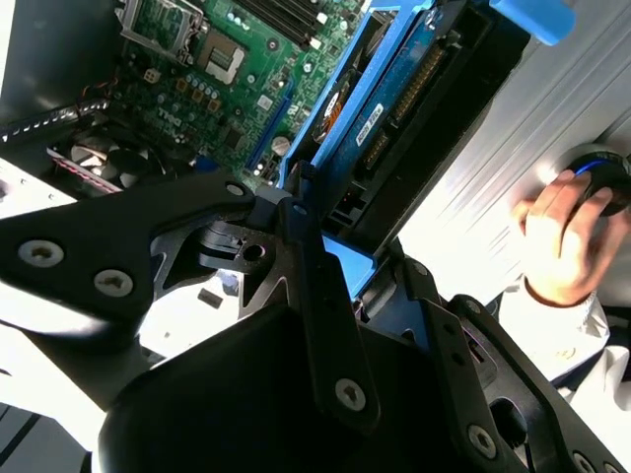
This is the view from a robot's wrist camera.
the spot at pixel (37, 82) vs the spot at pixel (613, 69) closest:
spot at pixel (37, 82)
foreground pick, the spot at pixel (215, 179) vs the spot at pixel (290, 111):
spot at pixel (215, 179)
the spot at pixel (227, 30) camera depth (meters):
0.374
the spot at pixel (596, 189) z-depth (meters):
0.372
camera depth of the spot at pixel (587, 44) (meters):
0.360
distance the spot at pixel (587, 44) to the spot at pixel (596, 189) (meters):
0.136
